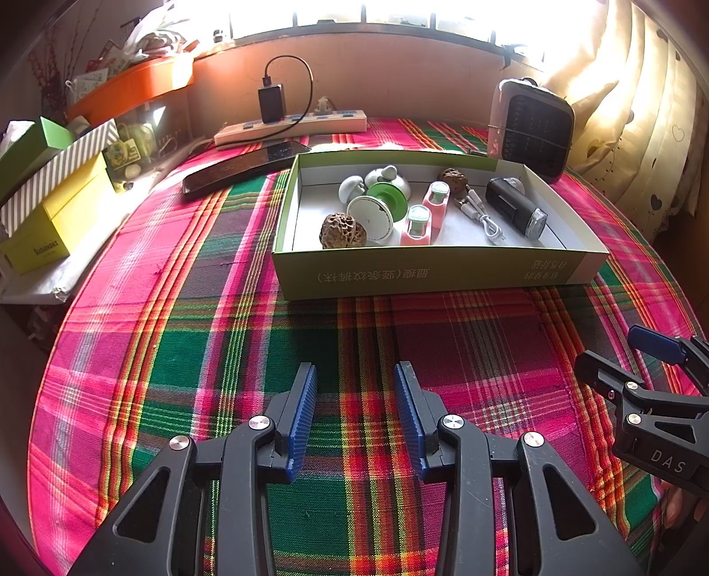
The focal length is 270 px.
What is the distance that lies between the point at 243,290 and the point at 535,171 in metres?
0.358

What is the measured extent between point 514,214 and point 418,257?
0.131m

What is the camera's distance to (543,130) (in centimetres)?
22.4

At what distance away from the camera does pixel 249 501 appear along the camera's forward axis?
46mm

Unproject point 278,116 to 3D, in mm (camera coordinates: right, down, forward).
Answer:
(-124, -302, 360)

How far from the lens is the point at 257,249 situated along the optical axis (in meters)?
0.187

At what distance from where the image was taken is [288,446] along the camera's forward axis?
70mm

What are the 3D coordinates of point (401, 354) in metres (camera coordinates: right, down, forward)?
(0.023, 0.027, 0.134)

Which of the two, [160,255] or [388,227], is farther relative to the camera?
[160,255]

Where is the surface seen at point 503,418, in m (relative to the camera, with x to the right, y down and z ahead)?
(0.072, 0.057, 0.110)

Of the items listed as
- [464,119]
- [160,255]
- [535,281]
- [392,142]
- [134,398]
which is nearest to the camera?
[134,398]

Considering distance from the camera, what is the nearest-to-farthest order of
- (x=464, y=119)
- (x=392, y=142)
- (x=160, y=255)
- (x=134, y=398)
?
(x=134, y=398), (x=160, y=255), (x=392, y=142), (x=464, y=119)

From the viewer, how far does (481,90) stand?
40.6 centimetres

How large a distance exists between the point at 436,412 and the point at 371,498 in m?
0.049

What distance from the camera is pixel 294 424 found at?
0.078 meters

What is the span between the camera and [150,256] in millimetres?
189

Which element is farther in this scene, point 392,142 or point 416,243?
point 392,142

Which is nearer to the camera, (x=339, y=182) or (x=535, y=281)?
(x=535, y=281)

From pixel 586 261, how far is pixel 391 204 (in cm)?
15.2

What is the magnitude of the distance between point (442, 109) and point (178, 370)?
623 millimetres

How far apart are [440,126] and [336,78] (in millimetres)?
232

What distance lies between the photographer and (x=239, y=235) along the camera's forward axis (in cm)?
20.0

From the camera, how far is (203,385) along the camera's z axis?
122 millimetres
